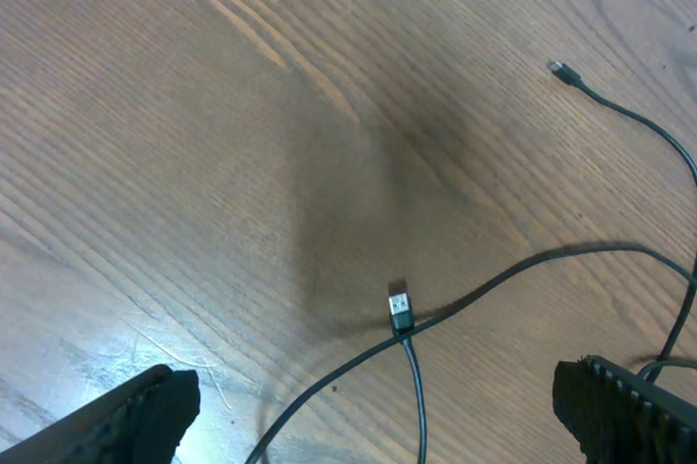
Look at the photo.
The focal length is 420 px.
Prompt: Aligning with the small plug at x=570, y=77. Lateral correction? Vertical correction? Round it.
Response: right by 16 centimeters / up by 4 centimeters

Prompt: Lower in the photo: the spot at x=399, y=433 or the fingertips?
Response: the spot at x=399, y=433

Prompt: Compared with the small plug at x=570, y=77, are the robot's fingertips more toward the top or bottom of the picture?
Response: bottom

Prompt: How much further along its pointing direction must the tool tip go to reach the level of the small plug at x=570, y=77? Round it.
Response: 30 centimeters

